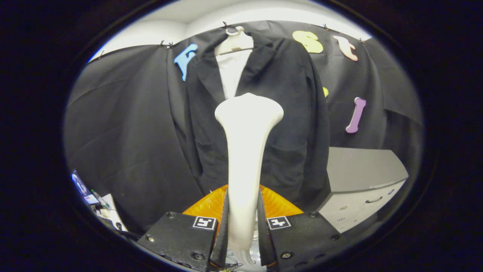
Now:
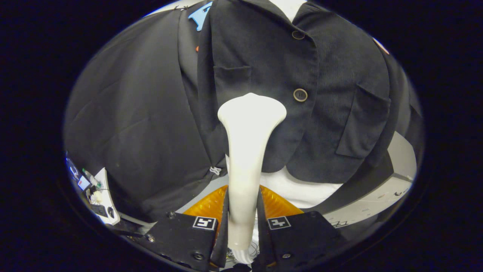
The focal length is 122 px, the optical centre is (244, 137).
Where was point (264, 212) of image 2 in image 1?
on the gripper
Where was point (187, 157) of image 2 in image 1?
[183, 192]
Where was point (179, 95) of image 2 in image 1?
[173, 141]
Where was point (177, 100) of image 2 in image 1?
[172, 146]
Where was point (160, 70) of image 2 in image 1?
[157, 120]
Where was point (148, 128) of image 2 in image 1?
[150, 167]
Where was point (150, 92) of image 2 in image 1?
[150, 138]
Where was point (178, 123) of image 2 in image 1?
[174, 164]
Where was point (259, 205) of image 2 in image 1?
on the gripper
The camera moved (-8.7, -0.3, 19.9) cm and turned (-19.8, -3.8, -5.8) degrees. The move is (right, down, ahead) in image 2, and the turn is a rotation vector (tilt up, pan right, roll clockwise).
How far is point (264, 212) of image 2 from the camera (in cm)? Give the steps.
In image 1: it moves with the camera, so can't triangulate
Depth ≈ 7.9 cm
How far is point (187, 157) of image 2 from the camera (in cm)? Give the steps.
In image 1: (183, 192)
Lens distortion: too large to triangulate
Depth ≈ 91.7 cm
